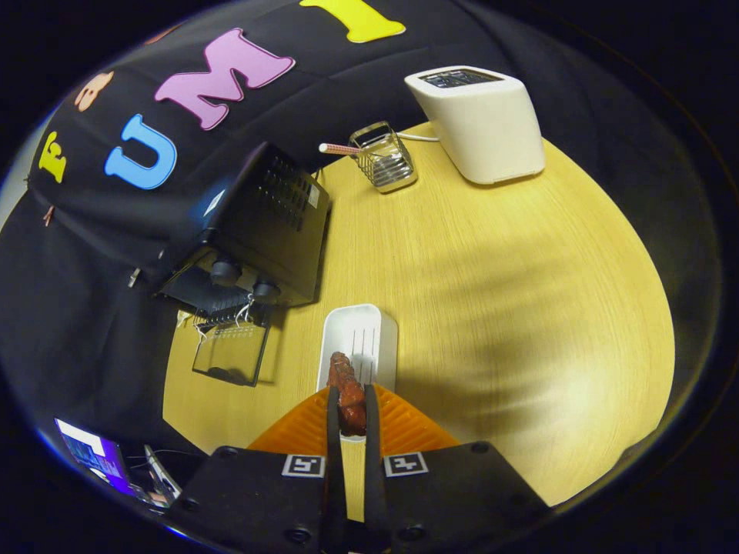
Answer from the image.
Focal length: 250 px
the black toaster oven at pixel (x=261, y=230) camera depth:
0.29 metres
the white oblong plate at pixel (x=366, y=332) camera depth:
0.28 metres
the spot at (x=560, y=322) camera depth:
0.19 metres
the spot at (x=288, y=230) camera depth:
0.33 metres
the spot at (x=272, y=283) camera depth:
0.30 metres
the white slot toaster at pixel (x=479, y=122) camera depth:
0.19 metres
